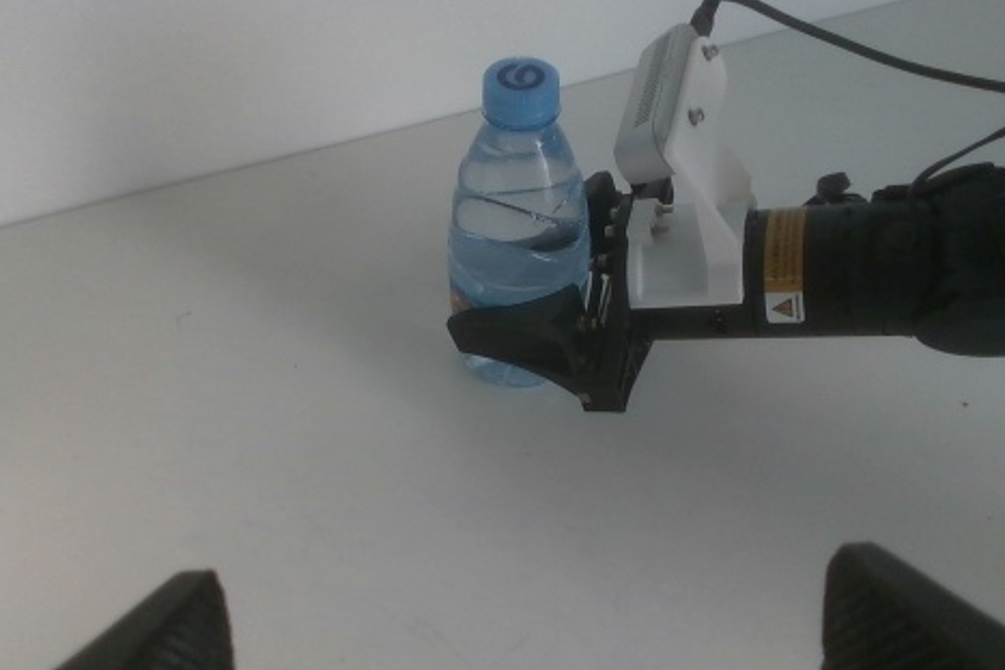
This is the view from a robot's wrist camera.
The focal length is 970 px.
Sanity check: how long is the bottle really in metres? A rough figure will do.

0.10 metres.

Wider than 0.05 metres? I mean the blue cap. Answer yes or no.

No.

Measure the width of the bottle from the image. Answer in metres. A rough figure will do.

0.05 metres.

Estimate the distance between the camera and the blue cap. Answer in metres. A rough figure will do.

0.38 metres.

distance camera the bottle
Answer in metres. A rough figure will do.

0.41 metres.

